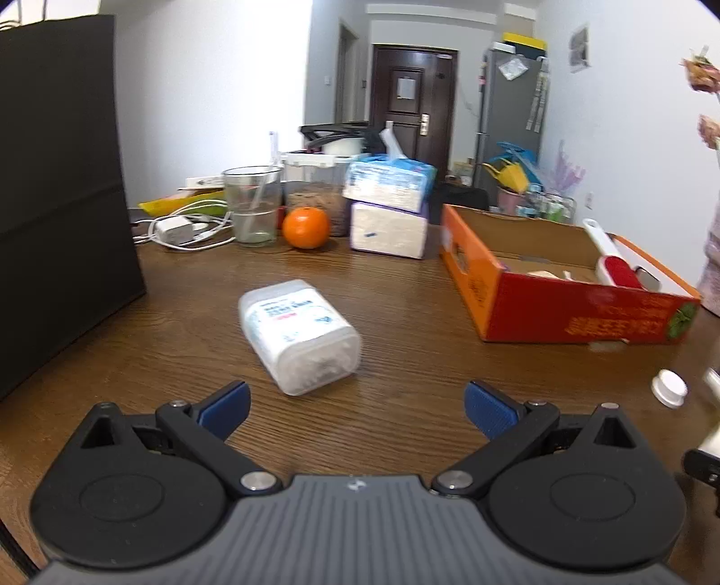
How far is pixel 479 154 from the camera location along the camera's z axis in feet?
8.713

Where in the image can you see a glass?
(252, 205)

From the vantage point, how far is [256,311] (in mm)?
237

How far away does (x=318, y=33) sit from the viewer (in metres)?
2.190

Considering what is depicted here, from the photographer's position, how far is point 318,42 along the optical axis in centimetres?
223.3

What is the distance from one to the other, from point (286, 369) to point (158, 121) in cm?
358.5

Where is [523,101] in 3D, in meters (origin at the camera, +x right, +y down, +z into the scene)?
(1.428, -1.726, 2.287)

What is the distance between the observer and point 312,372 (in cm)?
22.4

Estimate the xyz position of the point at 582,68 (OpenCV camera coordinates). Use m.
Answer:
(1.452, -1.506, 1.418)

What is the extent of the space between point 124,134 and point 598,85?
168.33 inches

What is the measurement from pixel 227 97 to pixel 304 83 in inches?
28.55

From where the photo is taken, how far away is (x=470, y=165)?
3.910 metres

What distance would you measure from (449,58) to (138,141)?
3.961 metres

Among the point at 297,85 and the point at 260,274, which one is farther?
the point at 297,85

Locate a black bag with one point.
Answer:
(59, 180)

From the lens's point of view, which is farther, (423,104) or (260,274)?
(423,104)

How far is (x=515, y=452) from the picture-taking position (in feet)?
0.222

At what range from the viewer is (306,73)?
219.5cm
